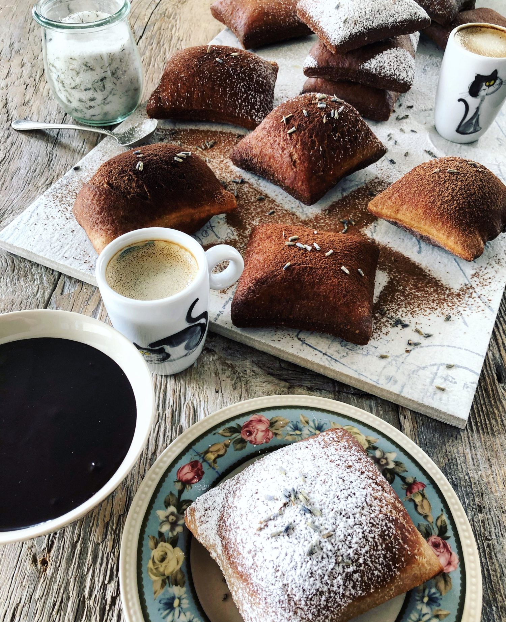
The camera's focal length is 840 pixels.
depth from camera for the golden fried pastry @ (149, 194)
Roughly is fine. Spell it out.
Answer: nineteen inches
closer one? the silver spoon / the white espresso cup @ (173, 313)
Answer: the white espresso cup
How far is the spoon handle @ (55, 126) from where the picture was taken? Roughly is fine. Spell it out.
Answer: twenty-two inches
